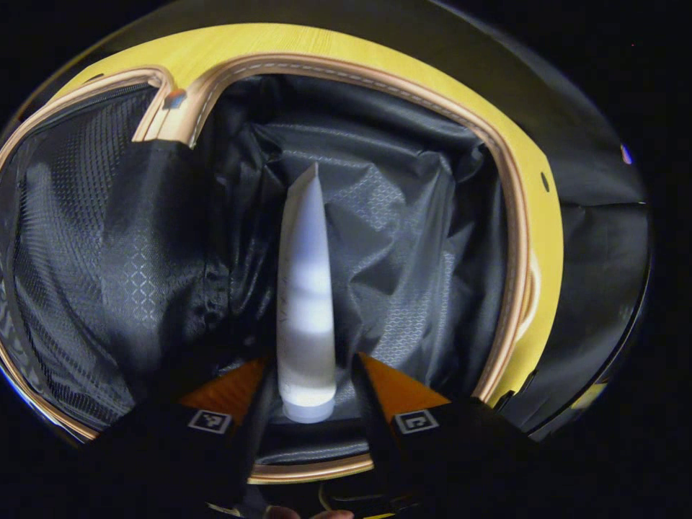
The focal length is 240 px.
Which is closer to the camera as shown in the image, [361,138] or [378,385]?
[378,385]

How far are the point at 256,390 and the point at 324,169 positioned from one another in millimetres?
156

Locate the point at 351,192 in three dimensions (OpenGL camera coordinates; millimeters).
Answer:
(5, 54, -156)

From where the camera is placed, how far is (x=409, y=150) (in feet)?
0.538

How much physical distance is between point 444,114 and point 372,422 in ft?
0.691

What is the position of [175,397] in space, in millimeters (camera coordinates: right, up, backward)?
(-71, -68, -60)

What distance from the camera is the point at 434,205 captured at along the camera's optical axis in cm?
18.2

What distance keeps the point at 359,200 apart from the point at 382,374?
12.8 cm

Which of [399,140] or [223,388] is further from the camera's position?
[399,140]

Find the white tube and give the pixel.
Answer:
(305, 287)

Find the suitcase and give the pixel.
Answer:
(392, 238)

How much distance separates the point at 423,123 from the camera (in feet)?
0.439

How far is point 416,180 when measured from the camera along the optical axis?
6.80 inches

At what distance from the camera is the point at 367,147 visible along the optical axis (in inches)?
6.06

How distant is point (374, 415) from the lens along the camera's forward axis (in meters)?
0.074

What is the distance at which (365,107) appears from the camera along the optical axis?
0.120m

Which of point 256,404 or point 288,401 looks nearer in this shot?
point 256,404

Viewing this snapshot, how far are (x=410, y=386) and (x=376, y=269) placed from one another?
3.78 inches

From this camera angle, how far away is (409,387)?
95 millimetres
